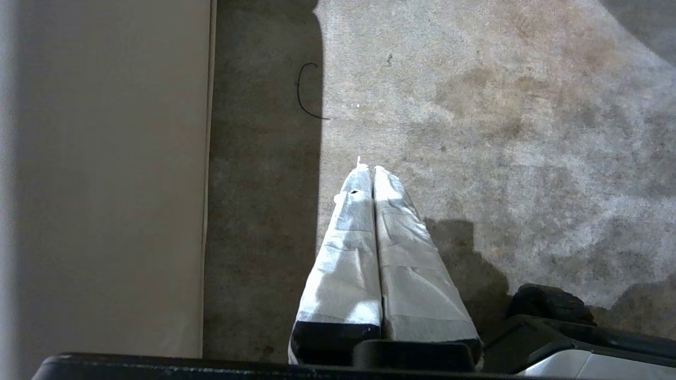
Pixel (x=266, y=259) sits 22in from the camera.
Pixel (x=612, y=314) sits 23in from the camera.
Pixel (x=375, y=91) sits 22in from the camera.
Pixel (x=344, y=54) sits 22in from the camera.
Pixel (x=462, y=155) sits 22in from the camera.
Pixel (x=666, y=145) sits 22in from the camera.
